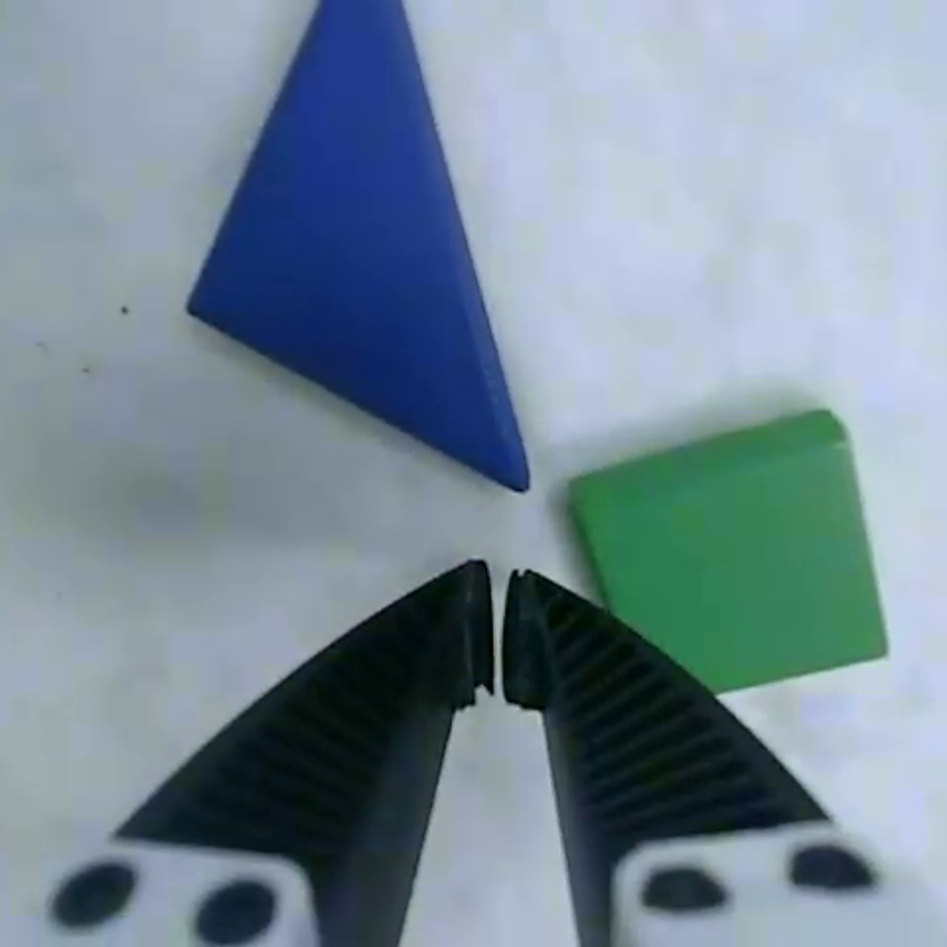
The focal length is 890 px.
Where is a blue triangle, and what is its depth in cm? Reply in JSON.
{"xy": [360, 259], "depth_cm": 10.2}
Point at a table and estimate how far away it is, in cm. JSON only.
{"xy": [910, 178], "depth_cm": 10.3}
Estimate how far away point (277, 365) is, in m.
0.116
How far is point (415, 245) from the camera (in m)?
0.101
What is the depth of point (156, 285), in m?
0.113
